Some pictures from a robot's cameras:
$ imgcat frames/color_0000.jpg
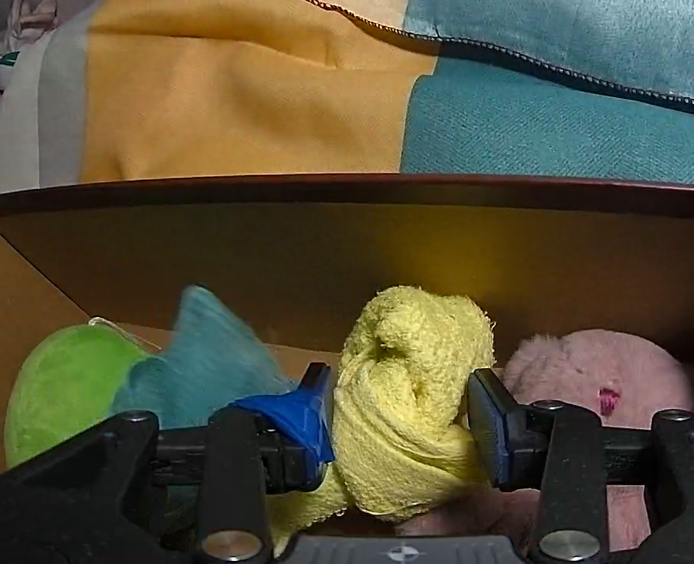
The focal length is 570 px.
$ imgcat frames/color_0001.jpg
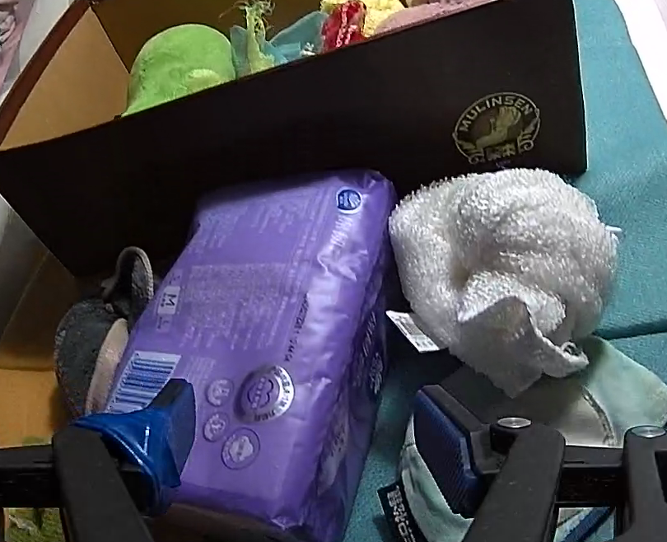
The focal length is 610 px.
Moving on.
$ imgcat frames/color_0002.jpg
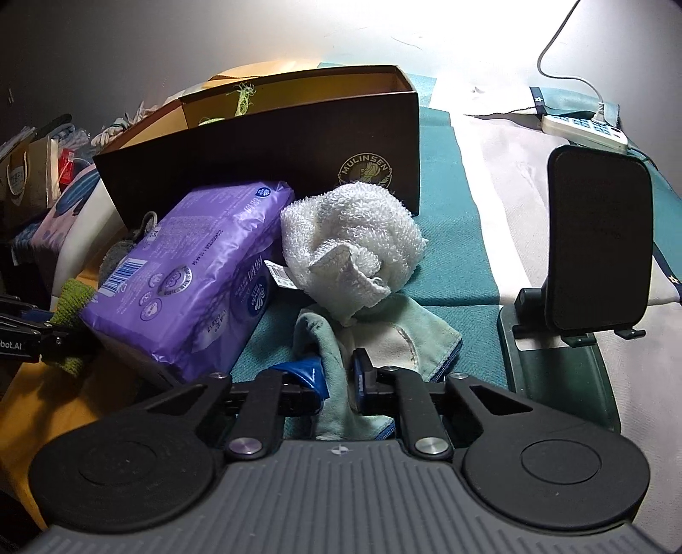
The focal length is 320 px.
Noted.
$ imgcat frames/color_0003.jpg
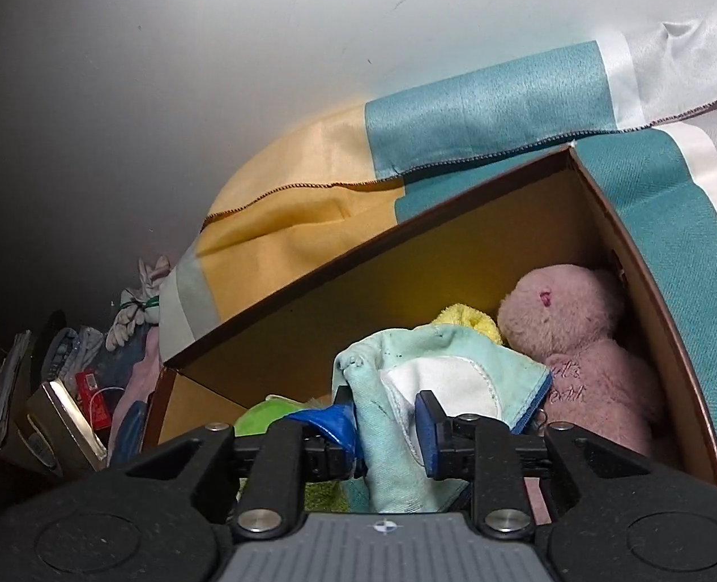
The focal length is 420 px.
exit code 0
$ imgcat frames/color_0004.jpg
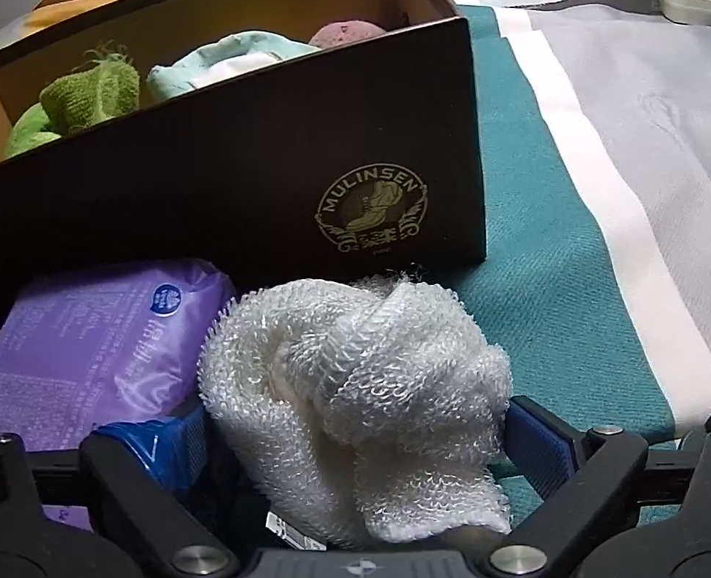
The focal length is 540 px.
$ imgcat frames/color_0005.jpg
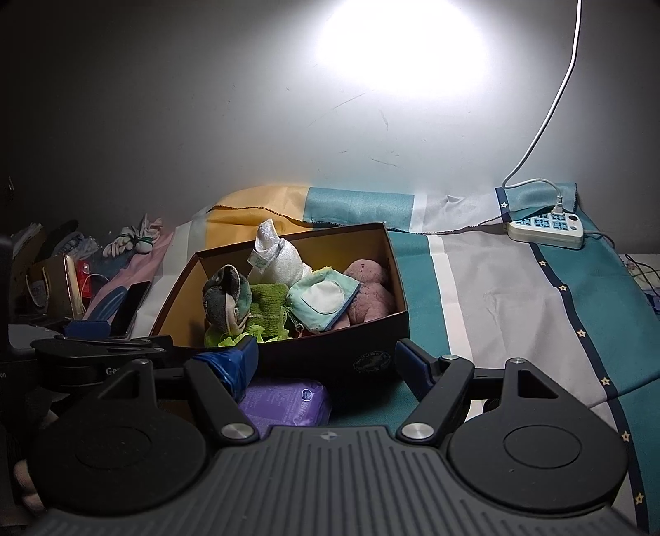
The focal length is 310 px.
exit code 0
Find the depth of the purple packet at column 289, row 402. 28.9 cm.
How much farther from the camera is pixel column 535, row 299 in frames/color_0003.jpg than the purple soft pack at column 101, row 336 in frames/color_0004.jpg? 3.5 cm.
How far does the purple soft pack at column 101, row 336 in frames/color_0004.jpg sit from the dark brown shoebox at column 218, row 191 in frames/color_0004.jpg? 6.5 cm.
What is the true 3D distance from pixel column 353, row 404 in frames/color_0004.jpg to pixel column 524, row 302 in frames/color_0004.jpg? 12.6 cm.
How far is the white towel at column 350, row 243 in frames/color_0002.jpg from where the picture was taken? 16.3 cm.
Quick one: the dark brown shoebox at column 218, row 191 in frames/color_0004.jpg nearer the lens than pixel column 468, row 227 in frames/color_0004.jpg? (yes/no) Yes.
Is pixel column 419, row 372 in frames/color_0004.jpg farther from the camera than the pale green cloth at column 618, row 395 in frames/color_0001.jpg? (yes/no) No.
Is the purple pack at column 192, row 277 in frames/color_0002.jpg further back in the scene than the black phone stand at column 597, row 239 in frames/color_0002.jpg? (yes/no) Yes.
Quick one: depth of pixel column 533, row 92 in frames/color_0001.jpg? 26.3 cm.
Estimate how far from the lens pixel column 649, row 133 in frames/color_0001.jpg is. 30.3 cm.
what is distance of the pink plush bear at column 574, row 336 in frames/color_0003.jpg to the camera 17.8 cm.
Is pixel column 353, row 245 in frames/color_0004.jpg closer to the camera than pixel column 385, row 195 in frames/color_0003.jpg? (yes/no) Yes.
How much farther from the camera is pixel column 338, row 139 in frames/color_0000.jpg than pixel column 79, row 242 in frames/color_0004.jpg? 11.5 cm.
